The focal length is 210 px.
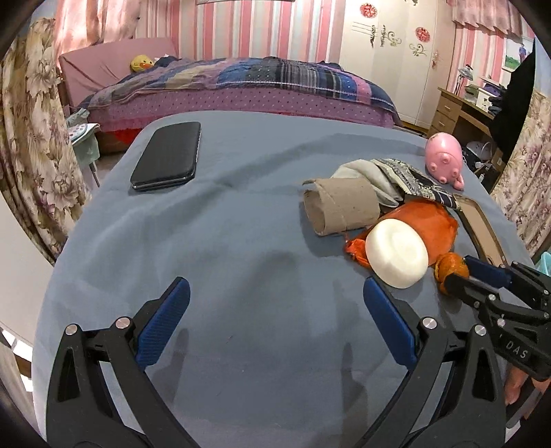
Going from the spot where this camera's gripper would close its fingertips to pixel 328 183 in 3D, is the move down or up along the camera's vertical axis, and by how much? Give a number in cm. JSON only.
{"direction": "up", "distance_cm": 6.5}

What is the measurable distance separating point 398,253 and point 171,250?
178 millimetres

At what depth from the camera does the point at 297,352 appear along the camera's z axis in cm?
11.2

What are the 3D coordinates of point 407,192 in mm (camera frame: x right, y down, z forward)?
(127, -26, 176)

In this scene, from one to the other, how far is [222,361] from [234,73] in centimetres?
124.5

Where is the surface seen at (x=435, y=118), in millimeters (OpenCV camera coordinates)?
(1743, -1095, 1634)

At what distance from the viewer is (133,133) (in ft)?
3.659

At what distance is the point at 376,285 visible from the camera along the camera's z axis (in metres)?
0.096

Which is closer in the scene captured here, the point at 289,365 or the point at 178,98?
the point at 289,365

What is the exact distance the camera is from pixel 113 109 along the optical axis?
37.72 inches

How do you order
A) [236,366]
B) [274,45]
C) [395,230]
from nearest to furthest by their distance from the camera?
1. [236,366]
2. [395,230]
3. [274,45]

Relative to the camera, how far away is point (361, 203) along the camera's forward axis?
0.168 metres

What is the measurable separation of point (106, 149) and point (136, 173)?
157.8 cm

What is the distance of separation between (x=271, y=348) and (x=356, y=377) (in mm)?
58

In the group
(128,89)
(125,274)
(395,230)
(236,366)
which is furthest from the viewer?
(128,89)

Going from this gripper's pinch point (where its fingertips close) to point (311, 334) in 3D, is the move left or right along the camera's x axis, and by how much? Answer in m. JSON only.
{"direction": "right", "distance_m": 0.023}

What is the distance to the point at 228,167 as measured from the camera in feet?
0.752

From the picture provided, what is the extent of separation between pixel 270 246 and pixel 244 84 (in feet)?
3.533

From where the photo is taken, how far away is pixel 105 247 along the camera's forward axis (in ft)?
0.473

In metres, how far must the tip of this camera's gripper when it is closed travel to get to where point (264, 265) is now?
0.026

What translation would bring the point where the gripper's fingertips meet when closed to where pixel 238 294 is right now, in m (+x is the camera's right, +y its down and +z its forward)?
(-0.025, 0.016, 0.007)

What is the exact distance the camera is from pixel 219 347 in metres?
0.110

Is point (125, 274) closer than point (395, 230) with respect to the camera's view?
Yes

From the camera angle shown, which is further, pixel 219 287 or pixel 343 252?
pixel 343 252

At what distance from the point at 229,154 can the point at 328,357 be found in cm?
24.3

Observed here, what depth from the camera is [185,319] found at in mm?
120

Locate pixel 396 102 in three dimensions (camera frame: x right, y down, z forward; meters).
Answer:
(1.530, -1.462, 2.061)
